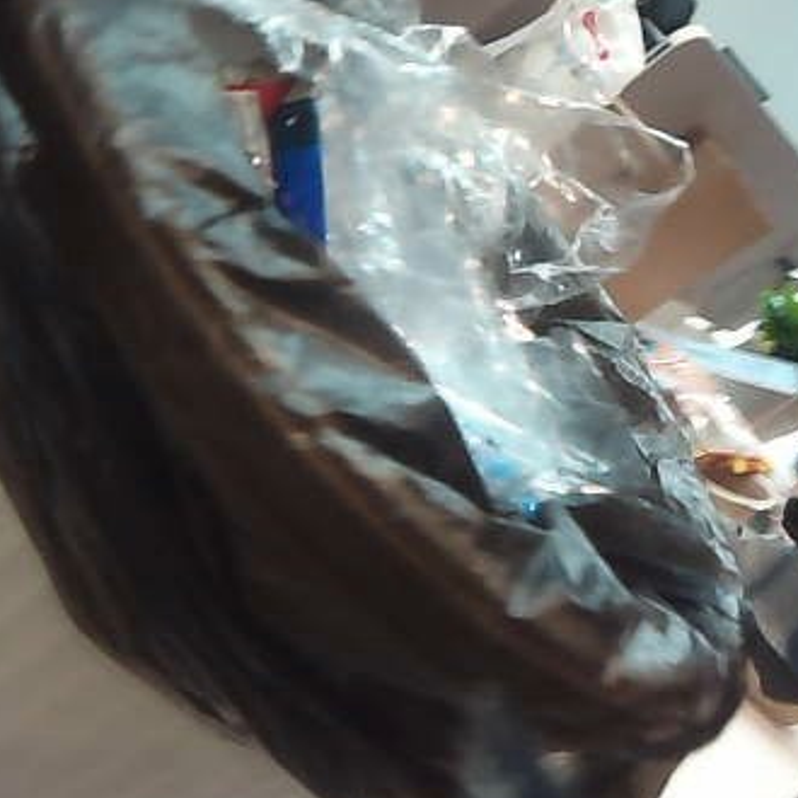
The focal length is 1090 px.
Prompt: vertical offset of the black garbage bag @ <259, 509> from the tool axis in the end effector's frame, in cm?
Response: The up/down move of the end effector in its own frame that lines it up with the black garbage bag @ <259, 509> is 3 cm down.

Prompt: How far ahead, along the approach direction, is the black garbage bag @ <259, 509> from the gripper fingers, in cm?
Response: The approach-axis offset between the TCP and the black garbage bag @ <259, 509> is 7 cm.

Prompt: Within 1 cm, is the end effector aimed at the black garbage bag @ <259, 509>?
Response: no

